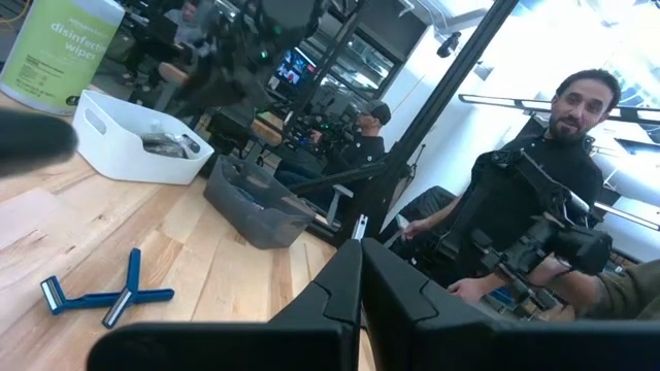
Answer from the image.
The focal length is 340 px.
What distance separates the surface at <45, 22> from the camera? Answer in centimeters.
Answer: Estimated at 51.1 centimeters.
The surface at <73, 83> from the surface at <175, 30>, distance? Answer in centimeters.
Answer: 359.2 centimeters
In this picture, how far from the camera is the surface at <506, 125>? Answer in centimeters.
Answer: 369.7 centimeters or so.
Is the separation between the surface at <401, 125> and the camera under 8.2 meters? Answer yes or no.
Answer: Yes.
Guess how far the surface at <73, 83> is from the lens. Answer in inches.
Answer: Roughly 22.4 inches.
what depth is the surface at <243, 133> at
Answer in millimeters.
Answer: That's 720 millimeters.
